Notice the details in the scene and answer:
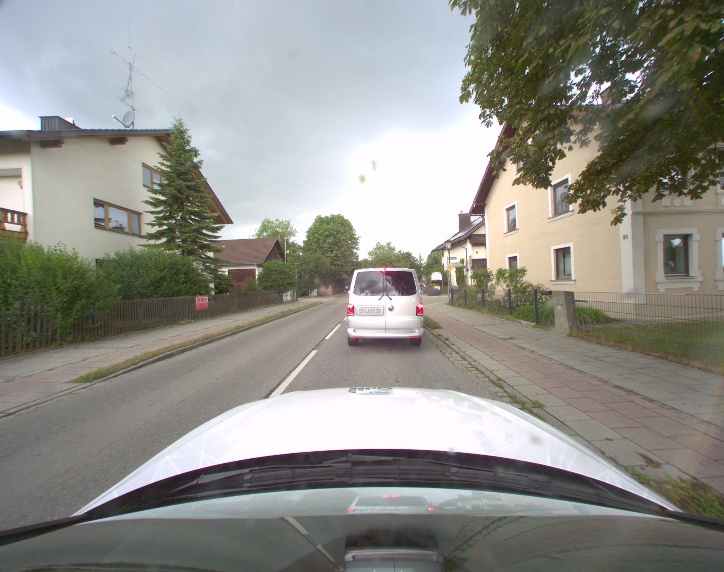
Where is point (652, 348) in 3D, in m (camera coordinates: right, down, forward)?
(5.26, 1.17, 4.99)

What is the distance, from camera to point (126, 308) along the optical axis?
8.50 meters

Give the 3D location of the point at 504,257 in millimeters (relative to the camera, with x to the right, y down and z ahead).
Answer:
(8179, -1593, 16155)

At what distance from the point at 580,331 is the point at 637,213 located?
516 centimetres

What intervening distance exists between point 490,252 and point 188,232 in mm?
17436

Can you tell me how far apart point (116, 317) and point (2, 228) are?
18.8ft

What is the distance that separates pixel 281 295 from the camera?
75.2ft

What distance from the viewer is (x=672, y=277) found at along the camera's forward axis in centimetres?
871

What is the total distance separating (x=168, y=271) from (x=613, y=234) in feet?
55.4

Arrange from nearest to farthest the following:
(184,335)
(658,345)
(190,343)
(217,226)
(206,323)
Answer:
(658,345) → (190,343) → (184,335) → (206,323) → (217,226)

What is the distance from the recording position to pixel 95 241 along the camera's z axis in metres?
12.0

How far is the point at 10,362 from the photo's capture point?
18.1 feet

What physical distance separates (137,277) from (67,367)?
6759 millimetres

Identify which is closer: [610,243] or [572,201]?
[572,201]

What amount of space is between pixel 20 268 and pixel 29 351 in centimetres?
280

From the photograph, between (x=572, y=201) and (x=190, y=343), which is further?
(x=190, y=343)

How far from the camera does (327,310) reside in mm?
17184

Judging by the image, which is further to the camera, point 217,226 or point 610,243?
point 217,226

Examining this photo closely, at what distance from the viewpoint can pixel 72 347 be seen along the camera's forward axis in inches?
266

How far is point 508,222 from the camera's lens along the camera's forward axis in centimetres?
1575

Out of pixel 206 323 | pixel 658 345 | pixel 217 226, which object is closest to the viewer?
pixel 658 345

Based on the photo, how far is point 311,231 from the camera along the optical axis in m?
48.6

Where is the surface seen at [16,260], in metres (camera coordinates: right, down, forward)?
(-9.35, -0.64, 7.23)
